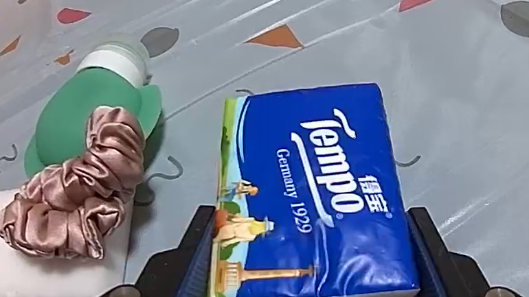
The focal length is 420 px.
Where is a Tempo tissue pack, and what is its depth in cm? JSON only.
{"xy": [312, 232], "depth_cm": 10.3}
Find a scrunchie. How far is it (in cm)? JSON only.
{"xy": [64, 211], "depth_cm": 11.4}
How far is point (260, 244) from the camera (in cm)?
10.3
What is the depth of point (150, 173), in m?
0.170
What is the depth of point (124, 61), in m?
0.189
